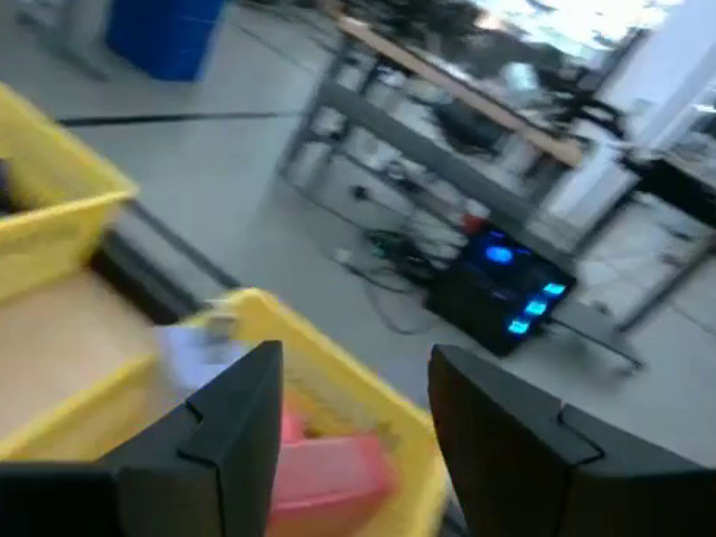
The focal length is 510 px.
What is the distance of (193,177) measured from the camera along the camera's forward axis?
2.230 meters

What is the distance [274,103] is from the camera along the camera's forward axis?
3.615 meters

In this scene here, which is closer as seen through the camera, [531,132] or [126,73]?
[531,132]

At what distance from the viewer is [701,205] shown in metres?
2.473

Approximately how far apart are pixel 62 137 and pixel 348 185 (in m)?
2.891

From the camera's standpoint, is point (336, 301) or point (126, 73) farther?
point (126, 73)

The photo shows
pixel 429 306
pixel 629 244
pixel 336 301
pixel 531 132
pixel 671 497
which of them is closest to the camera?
pixel 671 497

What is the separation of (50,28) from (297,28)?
9.981ft

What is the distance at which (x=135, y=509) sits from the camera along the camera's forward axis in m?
0.035

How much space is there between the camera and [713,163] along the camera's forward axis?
8.050ft

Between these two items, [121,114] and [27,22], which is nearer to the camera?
[121,114]

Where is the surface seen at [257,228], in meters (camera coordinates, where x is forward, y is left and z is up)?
(2.163, 0.447, 0.172)

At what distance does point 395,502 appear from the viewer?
192 mm

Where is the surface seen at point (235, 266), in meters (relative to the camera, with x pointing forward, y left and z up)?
(1.862, 0.469, 0.008)

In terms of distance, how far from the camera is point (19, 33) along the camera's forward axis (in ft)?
8.175

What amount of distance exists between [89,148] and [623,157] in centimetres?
251.6

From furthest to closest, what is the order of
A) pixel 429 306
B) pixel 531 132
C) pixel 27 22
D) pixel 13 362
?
pixel 27 22, pixel 429 306, pixel 531 132, pixel 13 362

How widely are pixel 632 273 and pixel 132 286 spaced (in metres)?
3.707

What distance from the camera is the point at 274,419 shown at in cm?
8.8

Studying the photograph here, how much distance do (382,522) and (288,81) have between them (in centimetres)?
444.2

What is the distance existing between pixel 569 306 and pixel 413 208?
1.065m

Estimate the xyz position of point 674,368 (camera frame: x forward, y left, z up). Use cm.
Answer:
(327.0, -192.5, -61.7)

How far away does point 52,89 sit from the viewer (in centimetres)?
220.3
